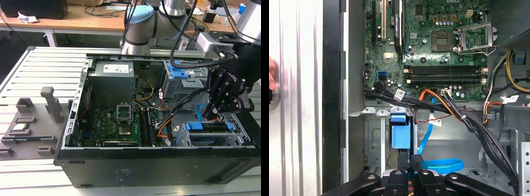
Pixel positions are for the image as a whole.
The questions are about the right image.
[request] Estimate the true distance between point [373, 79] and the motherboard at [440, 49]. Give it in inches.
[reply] 5.8 in.
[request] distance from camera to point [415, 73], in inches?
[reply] 12.5 in.
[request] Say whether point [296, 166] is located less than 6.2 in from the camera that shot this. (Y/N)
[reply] N.
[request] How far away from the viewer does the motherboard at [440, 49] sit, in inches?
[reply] 12.8 in.
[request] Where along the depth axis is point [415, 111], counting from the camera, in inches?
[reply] 10.8 in.
